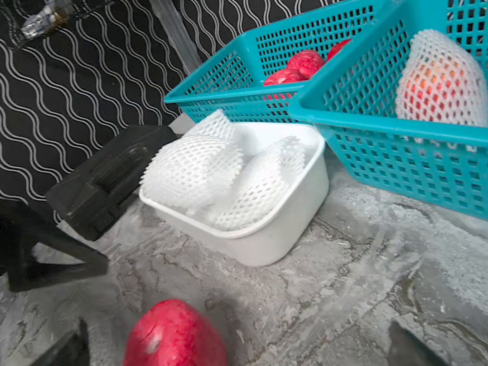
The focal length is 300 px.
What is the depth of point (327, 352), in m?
0.23
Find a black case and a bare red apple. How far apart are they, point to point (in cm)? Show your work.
Black case: at (92, 195), depth ≈ 49.0 cm
Bare red apple: at (306, 61), depth ≈ 50.5 cm
Gap in the image plane ≈ 40.5 cm
Depth gap = 50.5 − 49.0 = 1.5 cm
Straight-line distance = √(gap in the image plane² + depth gap²) = √(40.5² + 1.5²) = 40.5 cm
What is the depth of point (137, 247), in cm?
43.8
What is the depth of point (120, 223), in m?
0.51
